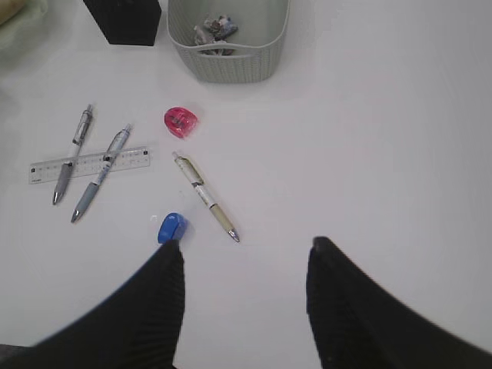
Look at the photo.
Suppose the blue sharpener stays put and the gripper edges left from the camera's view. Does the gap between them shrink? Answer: yes
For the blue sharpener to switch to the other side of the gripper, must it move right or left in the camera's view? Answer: right
